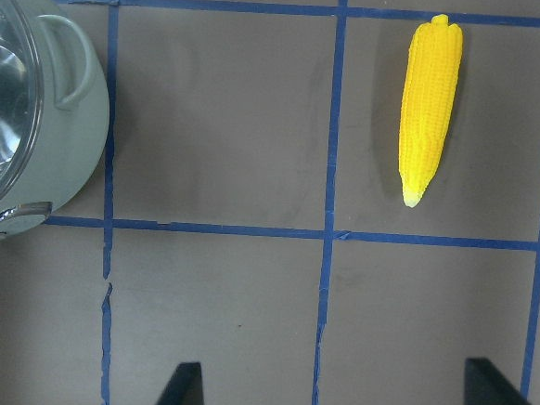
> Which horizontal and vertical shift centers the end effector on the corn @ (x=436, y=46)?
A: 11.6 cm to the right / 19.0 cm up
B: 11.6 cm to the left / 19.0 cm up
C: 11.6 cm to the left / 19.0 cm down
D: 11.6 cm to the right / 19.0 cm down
A
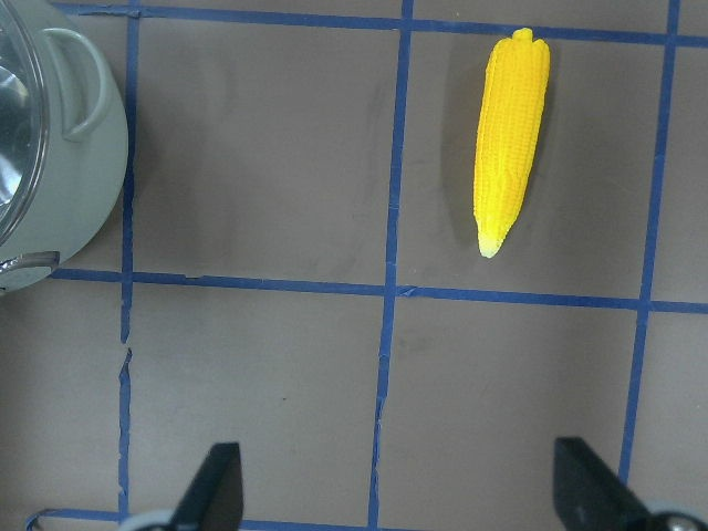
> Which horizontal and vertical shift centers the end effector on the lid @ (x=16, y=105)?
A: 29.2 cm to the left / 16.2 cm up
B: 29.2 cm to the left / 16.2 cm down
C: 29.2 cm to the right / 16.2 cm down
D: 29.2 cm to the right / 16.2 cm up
A
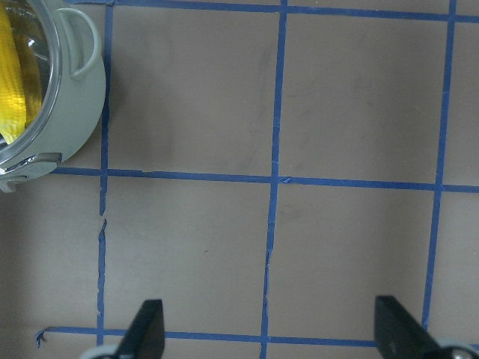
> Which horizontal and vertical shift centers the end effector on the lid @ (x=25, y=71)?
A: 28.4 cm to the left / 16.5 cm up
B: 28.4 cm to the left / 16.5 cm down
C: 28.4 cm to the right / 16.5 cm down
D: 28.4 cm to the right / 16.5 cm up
A
